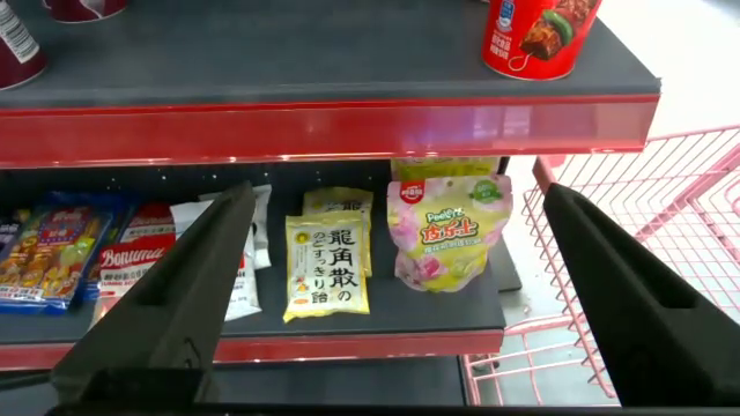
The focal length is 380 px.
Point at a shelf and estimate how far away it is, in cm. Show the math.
Pixel: (346, 127)
Edges: (31, 84), (655, 79)
Size in the image = √((655 - 31)² + (84 - 79)²) = 624 px
Physical size ≈ 42.5 cm
Distance from the camera = focal length × physical size / size in the image = 380 × 42.5 / 624 = 25.9 cm
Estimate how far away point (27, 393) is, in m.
0.89
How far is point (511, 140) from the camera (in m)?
0.26
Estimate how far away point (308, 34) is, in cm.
30.3
